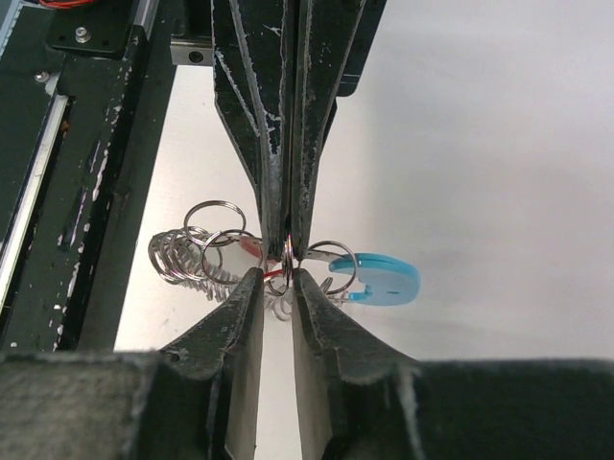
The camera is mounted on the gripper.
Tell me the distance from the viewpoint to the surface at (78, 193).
13.0 inches.

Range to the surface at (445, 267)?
13.6 inches.

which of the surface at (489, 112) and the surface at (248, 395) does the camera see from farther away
The surface at (489, 112).

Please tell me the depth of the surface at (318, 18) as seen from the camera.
4.7 inches.

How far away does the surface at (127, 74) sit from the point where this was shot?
14.5 inches.

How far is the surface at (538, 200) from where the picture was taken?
14.7 inches.

